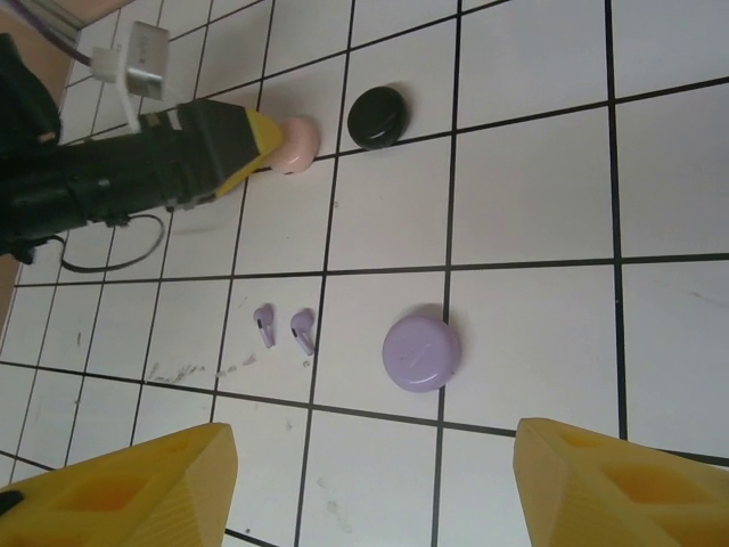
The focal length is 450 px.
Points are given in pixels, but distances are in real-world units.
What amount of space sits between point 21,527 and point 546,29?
36.1 cm

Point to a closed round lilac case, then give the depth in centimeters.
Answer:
[420,353], 27.6 centimeters

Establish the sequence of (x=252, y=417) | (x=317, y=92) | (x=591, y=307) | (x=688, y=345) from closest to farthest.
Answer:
1. (x=688, y=345)
2. (x=591, y=307)
3. (x=252, y=417)
4. (x=317, y=92)

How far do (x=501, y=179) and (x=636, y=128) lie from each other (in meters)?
0.081

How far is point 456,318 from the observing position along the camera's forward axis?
291 mm

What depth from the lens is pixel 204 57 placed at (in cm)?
50.1

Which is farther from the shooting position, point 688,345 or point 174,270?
point 174,270

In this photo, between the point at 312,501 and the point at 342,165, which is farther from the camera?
the point at 342,165

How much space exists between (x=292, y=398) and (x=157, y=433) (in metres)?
0.155

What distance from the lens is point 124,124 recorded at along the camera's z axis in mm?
554

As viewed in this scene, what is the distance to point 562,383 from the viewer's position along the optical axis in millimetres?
251

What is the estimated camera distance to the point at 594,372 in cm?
24.5

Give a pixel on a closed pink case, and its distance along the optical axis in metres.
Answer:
(296, 145), 0.370 metres

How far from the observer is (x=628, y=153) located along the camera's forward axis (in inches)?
10.29

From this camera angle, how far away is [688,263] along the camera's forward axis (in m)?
0.235

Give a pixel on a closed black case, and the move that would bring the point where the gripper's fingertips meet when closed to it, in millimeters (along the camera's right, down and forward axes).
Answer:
(377, 116), offset (8, -154, 241)

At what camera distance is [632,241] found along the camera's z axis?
25.0 centimetres

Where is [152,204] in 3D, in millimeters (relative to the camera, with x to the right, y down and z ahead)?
(-145, -50, 307)

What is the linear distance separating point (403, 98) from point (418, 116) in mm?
23

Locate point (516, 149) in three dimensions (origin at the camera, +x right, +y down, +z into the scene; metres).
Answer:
(0.101, -0.085, 0.296)
